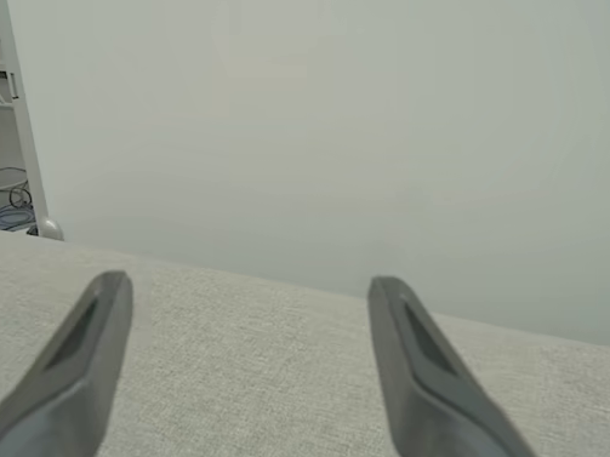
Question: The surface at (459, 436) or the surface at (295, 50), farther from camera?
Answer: the surface at (295, 50)

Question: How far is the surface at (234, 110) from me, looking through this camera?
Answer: 66.6 centimetres

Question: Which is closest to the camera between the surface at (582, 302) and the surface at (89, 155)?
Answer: the surface at (582, 302)

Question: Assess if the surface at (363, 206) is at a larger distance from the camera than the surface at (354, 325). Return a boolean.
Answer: true

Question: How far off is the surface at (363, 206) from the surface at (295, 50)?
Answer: 17.9 centimetres

